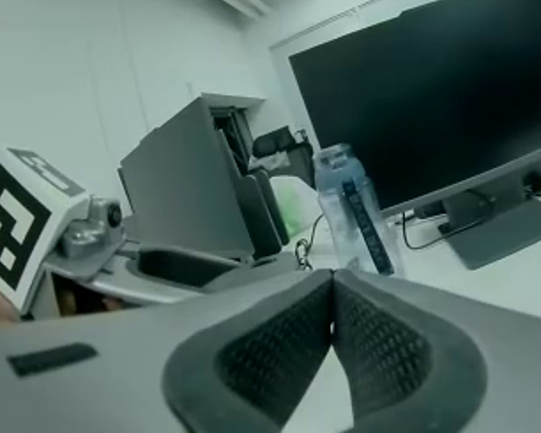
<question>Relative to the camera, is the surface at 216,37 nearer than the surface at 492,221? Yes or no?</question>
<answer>no</answer>
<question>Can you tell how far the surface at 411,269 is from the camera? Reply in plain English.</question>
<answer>The surface at 411,269 appears at a camera distance of 44.3 cm.</answer>
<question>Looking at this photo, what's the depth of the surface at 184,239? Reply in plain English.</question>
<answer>The z-distance from the camera to the surface at 184,239 is 69.2 cm.</answer>
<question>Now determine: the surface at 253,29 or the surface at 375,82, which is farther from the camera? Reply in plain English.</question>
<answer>Depth comparison of the surface at 253,29 and the surface at 375,82: the farther is the surface at 253,29.</answer>
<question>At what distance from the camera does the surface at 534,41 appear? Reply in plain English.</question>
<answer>As far as I can tell, the surface at 534,41 is 24.2 cm from the camera.</answer>
